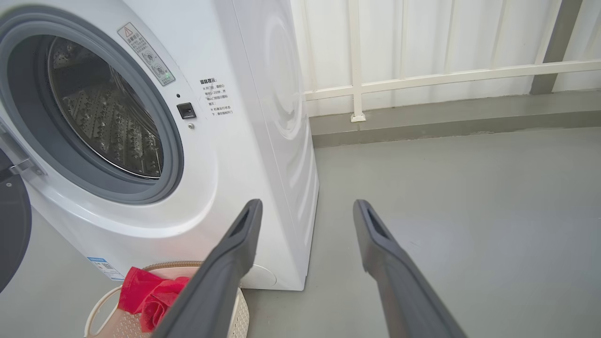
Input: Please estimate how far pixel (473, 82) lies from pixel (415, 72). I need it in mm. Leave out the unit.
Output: 343
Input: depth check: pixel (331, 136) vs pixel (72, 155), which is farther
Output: pixel (331, 136)
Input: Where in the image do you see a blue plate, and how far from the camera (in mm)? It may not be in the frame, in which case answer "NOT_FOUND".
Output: NOT_FOUND
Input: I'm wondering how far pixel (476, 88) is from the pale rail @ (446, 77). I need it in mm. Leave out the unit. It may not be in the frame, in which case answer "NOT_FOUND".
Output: 258
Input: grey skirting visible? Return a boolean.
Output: true
